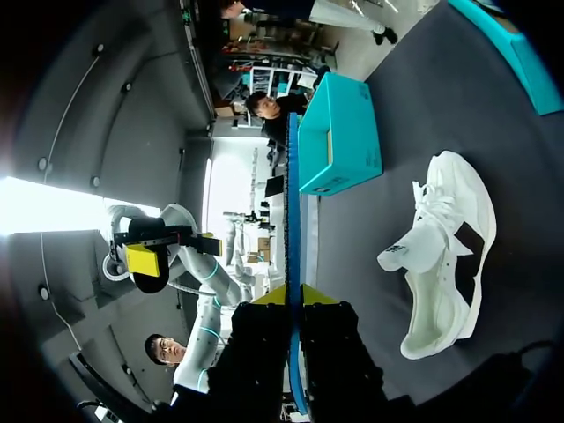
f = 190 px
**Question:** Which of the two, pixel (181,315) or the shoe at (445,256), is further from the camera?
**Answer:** pixel (181,315)

